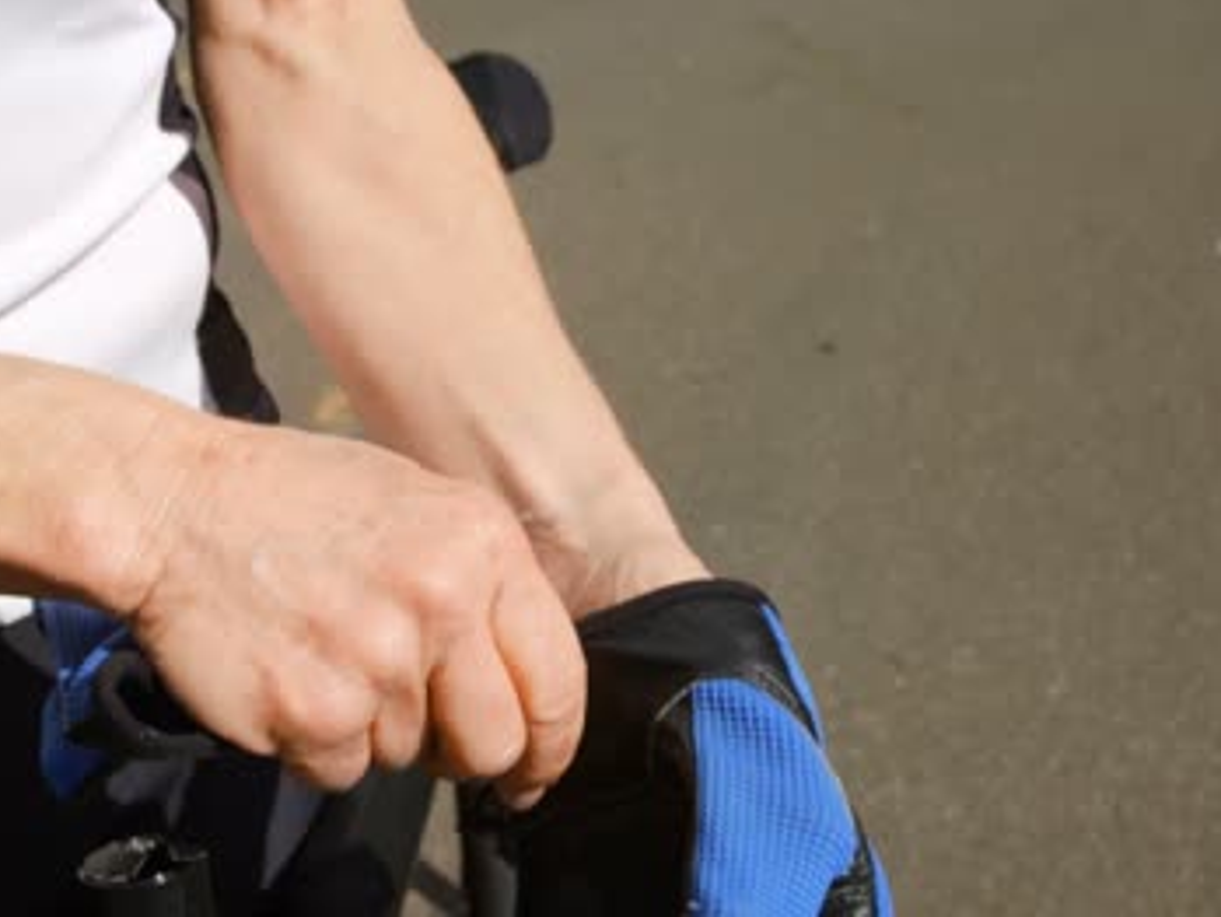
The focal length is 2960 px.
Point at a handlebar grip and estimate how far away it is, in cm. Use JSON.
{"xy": [509, 106], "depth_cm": 85.4}
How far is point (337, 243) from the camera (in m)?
0.812
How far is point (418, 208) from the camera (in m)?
0.813
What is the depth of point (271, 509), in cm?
61.4
